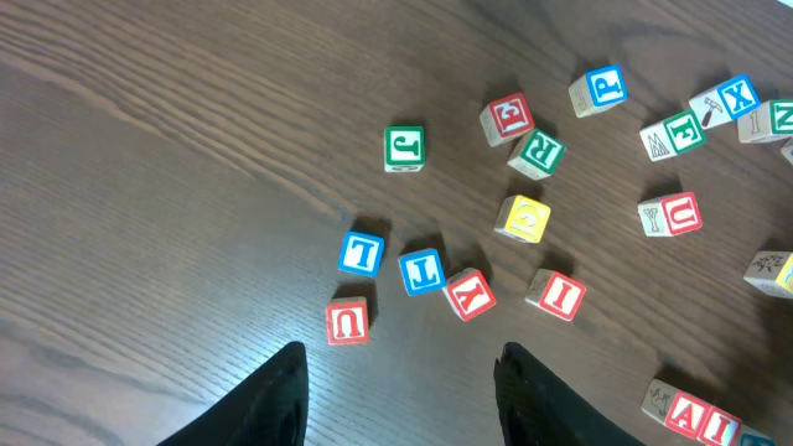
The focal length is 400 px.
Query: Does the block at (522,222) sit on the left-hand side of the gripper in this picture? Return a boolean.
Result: false
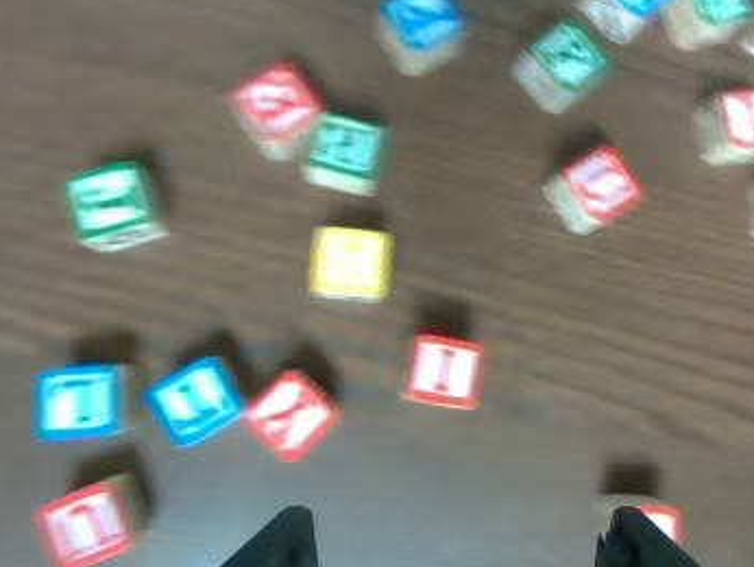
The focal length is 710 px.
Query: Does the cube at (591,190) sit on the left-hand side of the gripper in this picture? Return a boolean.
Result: false
